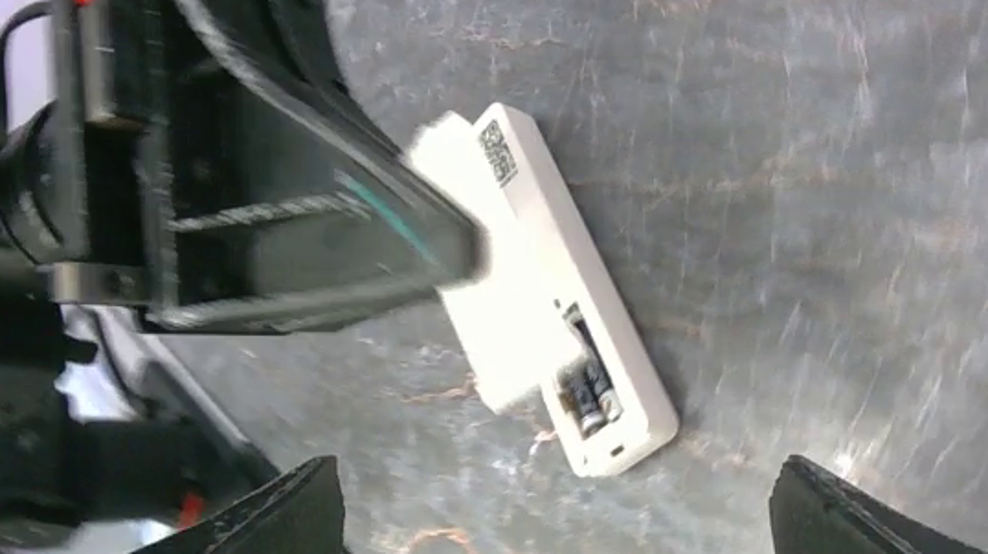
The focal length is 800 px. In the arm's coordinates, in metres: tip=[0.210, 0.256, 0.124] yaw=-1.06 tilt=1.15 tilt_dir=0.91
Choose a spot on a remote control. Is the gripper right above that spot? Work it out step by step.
Remote control: at (542, 298)
Spot straight below the gripper: (811, 471)
Error right in the picture ≈ -0.010 m
Error up in the picture ≈ 0.035 m
Picture right, in the arm's axes = (cos(yaw), sin(yaw)) = (cos(-1.06), sin(-1.06)) = (0.489, -0.872)
Picture up, in the arm's axes = (-sin(yaw), cos(yaw)) = (0.872, 0.489)
Move = error right * picture right + error up * picture up = -0.010 * (0.489, -0.872) + 0.035 * (0.872, 0.489) = (0.026, 0.026) m
Target = tip + move = (0.210, 0.256) + (0.026, 0.026) = (0.236, 0.282) m
Distance to move = sqrt(0.026^2 + 0.026^2) = 0.037 m
Lined up (within 0.02 m)? 0.037 >= 0.02, so no
